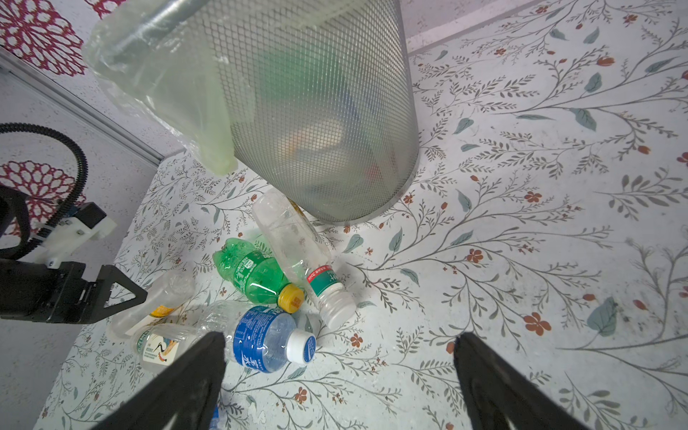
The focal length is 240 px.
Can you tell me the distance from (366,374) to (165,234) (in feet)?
1.78

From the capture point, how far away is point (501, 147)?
1.025ft

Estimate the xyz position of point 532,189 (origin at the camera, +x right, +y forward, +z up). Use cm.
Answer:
(21.9, 27.5, 2.1)

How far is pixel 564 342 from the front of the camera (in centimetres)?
21.1

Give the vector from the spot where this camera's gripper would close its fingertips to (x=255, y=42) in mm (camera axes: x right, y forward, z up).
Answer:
(-48, 43, 140)

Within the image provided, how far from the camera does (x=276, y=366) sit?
272 mm

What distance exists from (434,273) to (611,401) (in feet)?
0.51

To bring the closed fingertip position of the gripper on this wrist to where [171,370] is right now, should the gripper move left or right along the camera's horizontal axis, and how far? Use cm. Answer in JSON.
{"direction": "left", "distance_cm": 5.0}

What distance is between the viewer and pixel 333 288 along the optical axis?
27.8 cm

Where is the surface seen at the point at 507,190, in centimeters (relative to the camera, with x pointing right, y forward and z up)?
(19.7, 28.6, 2.1)

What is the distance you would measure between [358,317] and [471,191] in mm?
203

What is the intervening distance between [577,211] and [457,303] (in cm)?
15.2

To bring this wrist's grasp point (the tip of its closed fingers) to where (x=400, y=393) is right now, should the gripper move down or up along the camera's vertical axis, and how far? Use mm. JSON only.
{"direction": "down", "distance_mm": 125}

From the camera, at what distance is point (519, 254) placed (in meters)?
0.25

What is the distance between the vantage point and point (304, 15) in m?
0.14

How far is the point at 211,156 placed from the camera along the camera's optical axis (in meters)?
0.21

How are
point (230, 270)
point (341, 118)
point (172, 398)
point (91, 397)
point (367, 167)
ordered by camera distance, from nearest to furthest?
point (172, 398)
point (341, 118)
point (367, 167)
point (230, 270)
point (91, 397)

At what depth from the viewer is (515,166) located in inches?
11.60

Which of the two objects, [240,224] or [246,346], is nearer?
[246,346]

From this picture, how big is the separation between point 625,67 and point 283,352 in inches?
20.39

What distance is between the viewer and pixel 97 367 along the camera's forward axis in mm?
455

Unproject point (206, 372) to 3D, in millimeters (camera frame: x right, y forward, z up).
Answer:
(-46, 82, -52)

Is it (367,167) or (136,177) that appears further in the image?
(136,177)

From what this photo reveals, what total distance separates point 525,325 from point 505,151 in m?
0.20

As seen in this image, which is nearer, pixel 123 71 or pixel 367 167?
pixel 123 71

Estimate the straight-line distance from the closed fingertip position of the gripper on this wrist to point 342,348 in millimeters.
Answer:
219

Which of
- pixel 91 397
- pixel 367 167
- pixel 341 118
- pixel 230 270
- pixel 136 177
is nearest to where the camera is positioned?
pixel 341 118
